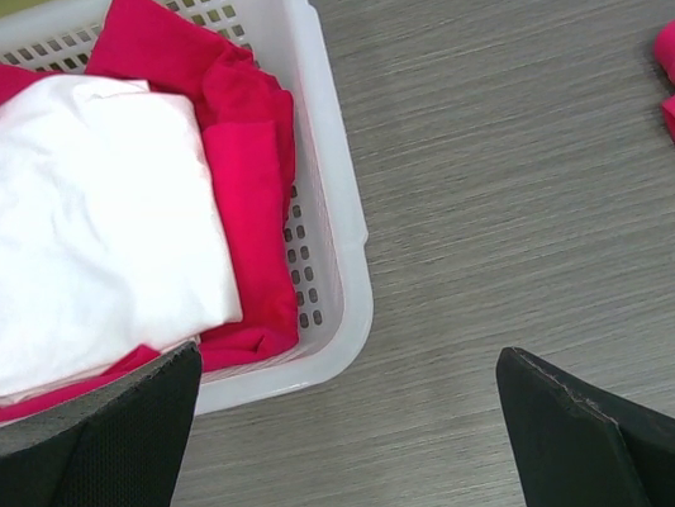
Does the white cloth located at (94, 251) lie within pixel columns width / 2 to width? no
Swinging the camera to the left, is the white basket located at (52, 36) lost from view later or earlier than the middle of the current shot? later
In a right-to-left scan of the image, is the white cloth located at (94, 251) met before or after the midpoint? after
